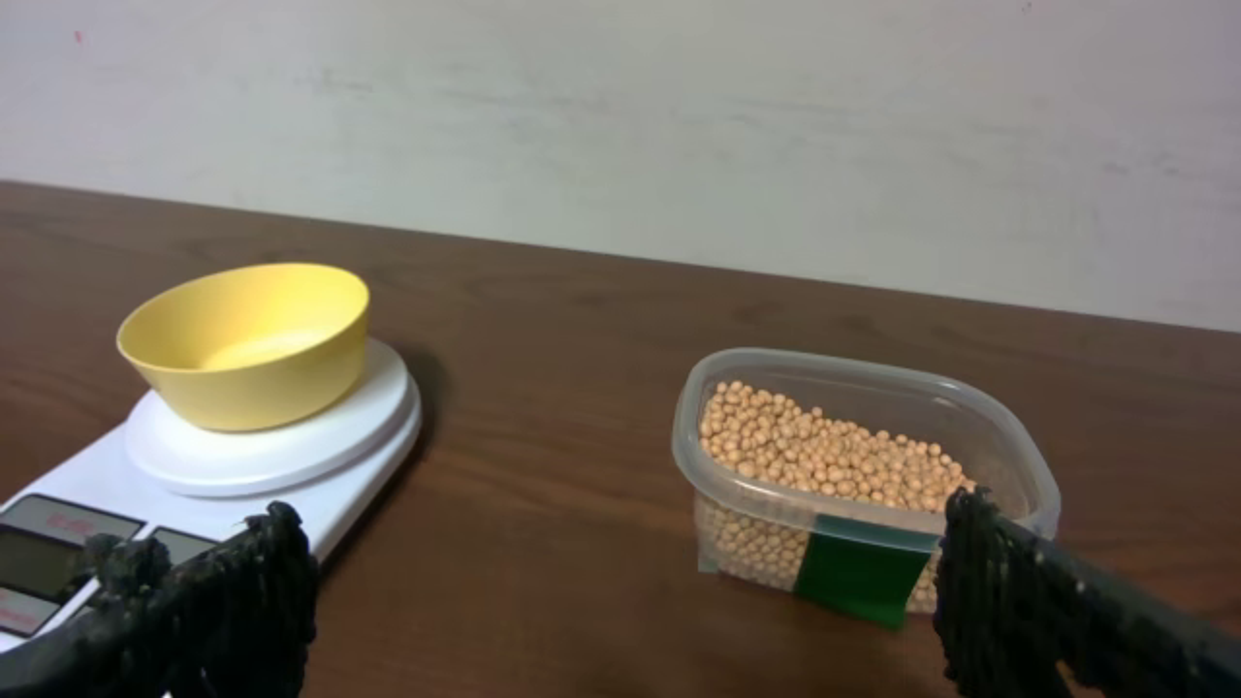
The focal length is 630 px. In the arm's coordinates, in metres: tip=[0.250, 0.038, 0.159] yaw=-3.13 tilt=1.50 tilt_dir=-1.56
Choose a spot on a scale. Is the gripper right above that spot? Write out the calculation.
Scale: pixel (165, 483)
Where the gripper would land: below the picture
Error right in the picture: about -0.215 m
Error up in the picture: about 0.165 m
Picture right, in the arm's axes = (cos(yaw), sin(yaw)) = (cos(-3.13), sin(-3.13)) = (-1.000, -0.012)
Picture up, in the arm's axes = (-sin(yaw), cos(yaw)) = (0.012, -1.000)
Move = error right * picture right + error up * picture up = -0.215 * (-1.000, -0.012) + 0.165 * (0.012, -1.000) = (0.217, -0.162) m
Goal = tip + move = (0.250, 0.038) + (0.217, -0.162) = (0.467, -0.124) m
Distance to move = sqrt(0.217^2 + (-0.162)^2) = 0.271 m
Lined up (within 0.02 m)? 0.271 >= 0.02, so no
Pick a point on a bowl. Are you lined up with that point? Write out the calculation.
Bowl: pixel (243, 342)
Where the gripper would land: below the picture
Error right in the picture: about -0.221 m
Error up in the picture: about 0.261 m
Picture right, in the arm's axes = (cos(yaw), sin(yaw)) = (cos(-3.13), sin(-3.13)) = (-1.000, -0.012)
Picture up, in the arm's axes = (-sin(yaw), cos(yaw)) = (0.012, -1.000)
Move = error right * picture right + error up * picture up = -0.221 * (-1.000, -0.012) + 0.261 * (0.012, -1.000) = (0.224, -0.258) m
Goal = tip + move = (0.250, 0.038) + (0.224, -0.258) = (0.474, -0.220) m
Distance to move = sqrt(0.224^2 + (-0.258)^2) = 0.342 m
Lined up (within 0.02 m)? 0.342 >= 0.02, so no
